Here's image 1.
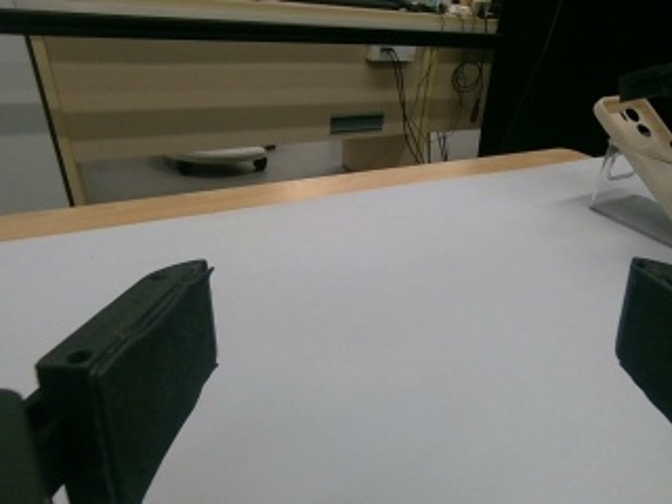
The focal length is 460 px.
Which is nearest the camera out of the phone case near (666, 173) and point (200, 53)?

phone case near (666, 173)

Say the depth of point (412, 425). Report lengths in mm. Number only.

216

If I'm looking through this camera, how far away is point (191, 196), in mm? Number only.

486

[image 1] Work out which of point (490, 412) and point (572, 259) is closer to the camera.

point (490, 412)

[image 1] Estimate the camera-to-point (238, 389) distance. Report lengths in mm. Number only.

233

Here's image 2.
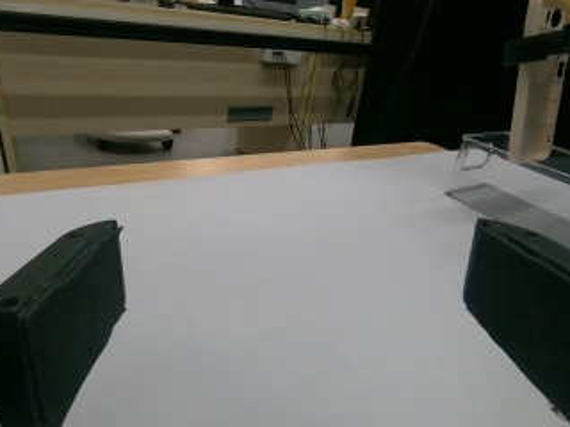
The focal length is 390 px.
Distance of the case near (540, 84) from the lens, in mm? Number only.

415

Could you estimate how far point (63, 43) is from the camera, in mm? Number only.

1138

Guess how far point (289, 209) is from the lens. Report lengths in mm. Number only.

392

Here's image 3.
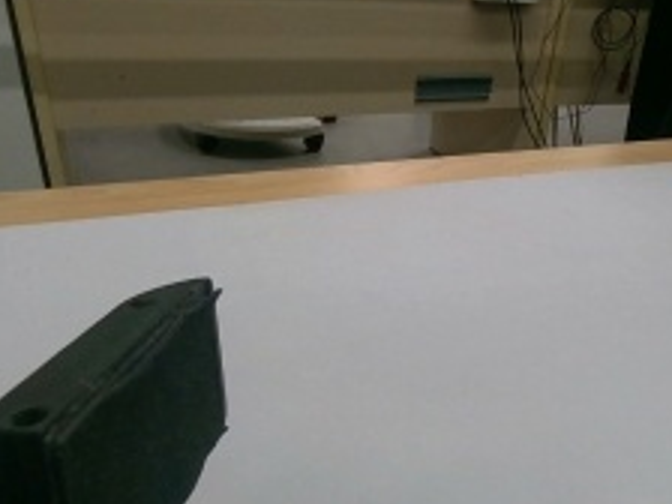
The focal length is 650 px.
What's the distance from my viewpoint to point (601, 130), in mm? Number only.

1791

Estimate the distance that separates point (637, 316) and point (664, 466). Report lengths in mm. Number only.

104

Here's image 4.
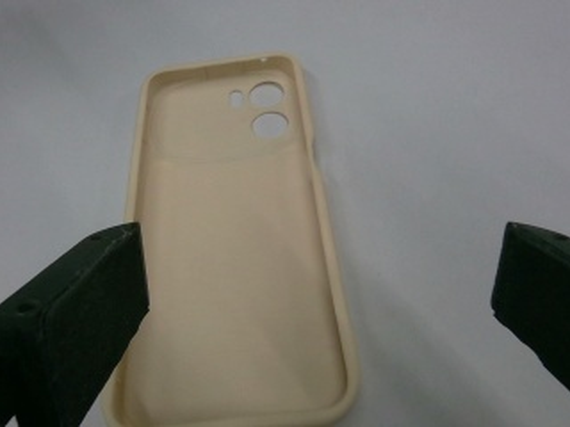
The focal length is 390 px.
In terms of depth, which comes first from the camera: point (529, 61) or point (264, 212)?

point (264, 212)

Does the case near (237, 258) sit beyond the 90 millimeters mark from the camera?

yep

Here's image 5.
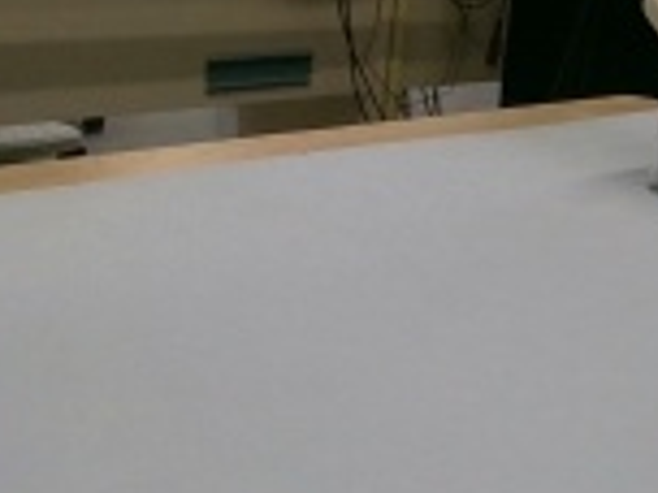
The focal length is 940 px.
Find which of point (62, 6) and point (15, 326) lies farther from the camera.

point (62, 6)

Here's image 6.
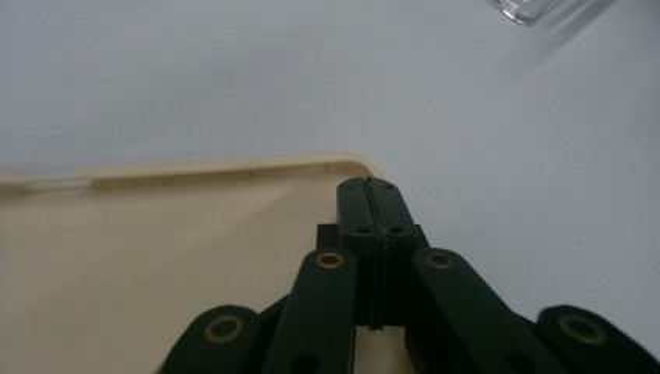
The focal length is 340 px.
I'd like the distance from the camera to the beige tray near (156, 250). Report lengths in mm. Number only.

100

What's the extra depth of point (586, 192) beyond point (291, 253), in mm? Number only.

36

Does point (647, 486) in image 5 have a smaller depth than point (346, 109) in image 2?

yep

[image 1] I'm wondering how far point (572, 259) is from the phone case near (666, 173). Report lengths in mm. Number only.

138

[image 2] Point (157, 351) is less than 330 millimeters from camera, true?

yep

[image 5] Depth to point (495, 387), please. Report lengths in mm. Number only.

324

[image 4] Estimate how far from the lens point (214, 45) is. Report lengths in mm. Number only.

221

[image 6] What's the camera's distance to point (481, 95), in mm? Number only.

153

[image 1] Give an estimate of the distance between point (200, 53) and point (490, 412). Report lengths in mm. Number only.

1321

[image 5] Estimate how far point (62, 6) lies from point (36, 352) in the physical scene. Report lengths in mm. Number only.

1259

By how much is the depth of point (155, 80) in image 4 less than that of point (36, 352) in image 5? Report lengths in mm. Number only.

123

